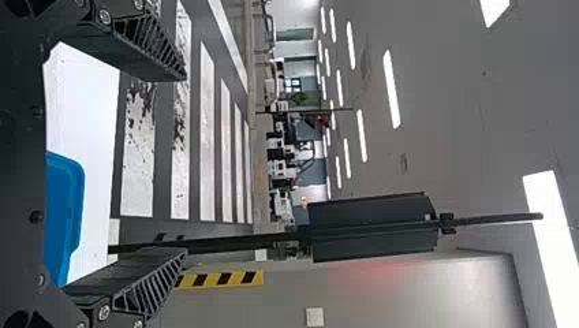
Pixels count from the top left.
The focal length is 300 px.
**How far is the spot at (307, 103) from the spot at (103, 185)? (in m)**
11.34 meters

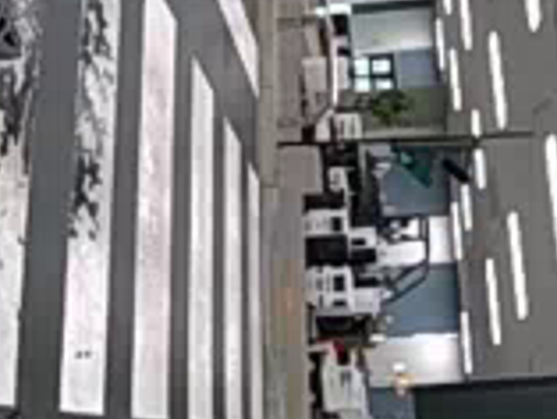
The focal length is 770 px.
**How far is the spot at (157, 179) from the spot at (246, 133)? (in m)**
2.72 meters

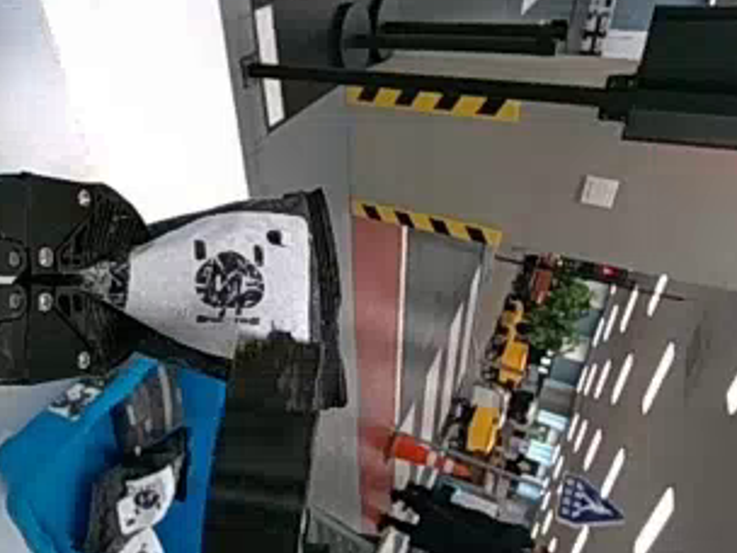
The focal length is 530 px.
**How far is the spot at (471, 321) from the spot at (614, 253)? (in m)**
5.28 meters

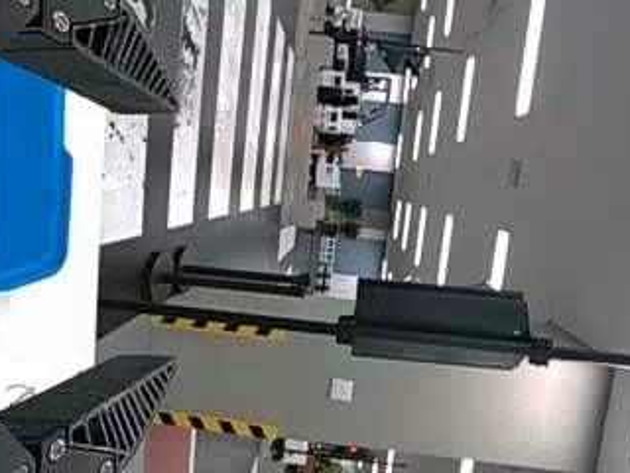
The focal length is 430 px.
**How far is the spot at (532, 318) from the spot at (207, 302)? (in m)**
2.59 meters

